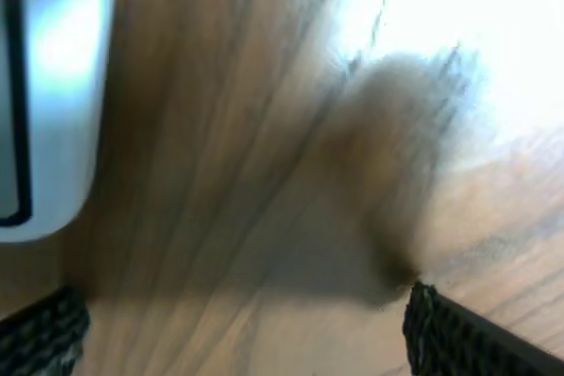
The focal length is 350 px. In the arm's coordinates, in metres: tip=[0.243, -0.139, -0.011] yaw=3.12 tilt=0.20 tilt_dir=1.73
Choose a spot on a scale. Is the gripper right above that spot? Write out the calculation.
Scale: at (7, 53)
Where the gripper would land: (243, 301)
Offset right in the picture: about -0.027 m
Offset up in the picture: about 0.072 m
Picture right, in the arm's axes = (cos(yaw), sin(yaw)) = (cos(3.12), sin(3.12)) = (-1.000, 0.022)
Picture up, in the arm's axes = (-sin(yaw), cos(yaw)) = (-0.022, -1.000)
Move = offset right * picture right + offset up * picture up = -0.027 * (-1.000, 0.022) + 0.072 * (-0.022, -1.000) = (0.025, -0.073) m
Target = tip + move = (0.243, -0.139) + (0.025, -0.073) = (0.268, -0.212) m
Length of the move = sqrt(0.025^2 + (-0.073)^2) = 0.077 m
Lined up (within 0.02 m)? 0.077 >= 0.02, so no
